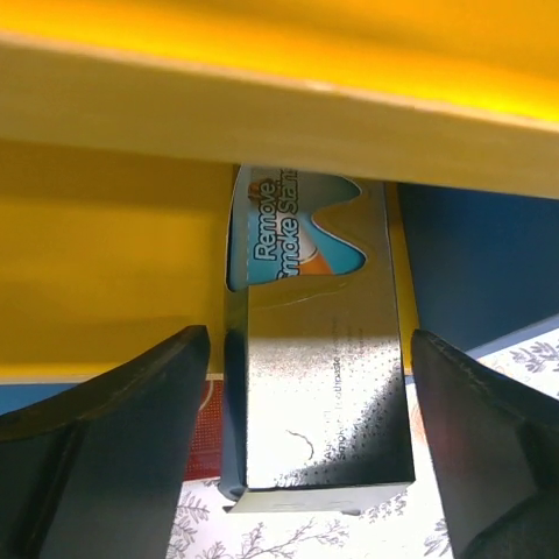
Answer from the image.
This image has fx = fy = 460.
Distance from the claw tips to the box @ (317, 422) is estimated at 0.041 meters.
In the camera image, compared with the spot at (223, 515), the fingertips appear higher.
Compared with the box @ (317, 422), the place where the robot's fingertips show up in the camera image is higher.
